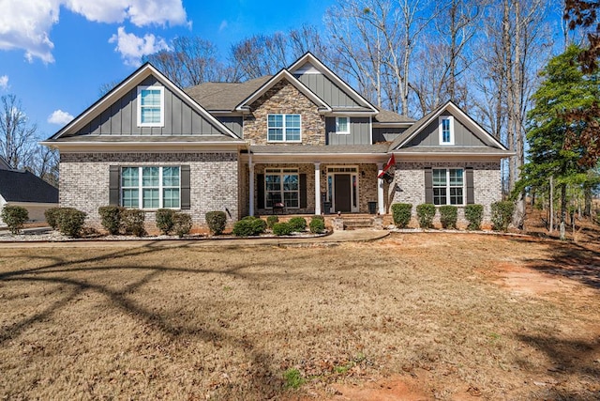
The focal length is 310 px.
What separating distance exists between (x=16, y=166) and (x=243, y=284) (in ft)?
158

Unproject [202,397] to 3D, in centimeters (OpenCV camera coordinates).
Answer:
(-78, 158, 253)

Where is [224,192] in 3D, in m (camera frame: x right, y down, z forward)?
(-2.95, -0.29, 12.29)

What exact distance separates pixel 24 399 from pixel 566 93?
1781 cm

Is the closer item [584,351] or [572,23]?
[584,351]

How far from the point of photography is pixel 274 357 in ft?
10.3

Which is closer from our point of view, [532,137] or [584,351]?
[584,351]

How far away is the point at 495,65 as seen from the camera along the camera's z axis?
20.5 meters

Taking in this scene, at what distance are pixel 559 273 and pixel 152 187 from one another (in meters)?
12.9

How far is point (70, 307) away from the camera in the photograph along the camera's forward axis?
440 cm

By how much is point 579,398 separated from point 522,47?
23.7 meters

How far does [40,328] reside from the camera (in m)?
3.74

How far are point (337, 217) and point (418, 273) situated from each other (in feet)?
23.8

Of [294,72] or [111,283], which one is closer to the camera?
[111,283]

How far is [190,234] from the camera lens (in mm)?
11609

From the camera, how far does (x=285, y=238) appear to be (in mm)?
10555

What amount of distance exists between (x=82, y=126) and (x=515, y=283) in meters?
14.9

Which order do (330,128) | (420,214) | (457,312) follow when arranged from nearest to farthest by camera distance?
(457,312) → (420,214) → (330,128)

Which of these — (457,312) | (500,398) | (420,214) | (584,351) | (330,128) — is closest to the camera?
(500,398)

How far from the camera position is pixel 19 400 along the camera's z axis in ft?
8.08

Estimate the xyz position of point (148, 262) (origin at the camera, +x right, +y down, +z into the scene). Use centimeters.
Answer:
(-349, 142, 723)

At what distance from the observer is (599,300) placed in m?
5.19

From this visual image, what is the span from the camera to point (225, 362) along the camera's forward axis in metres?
3.06
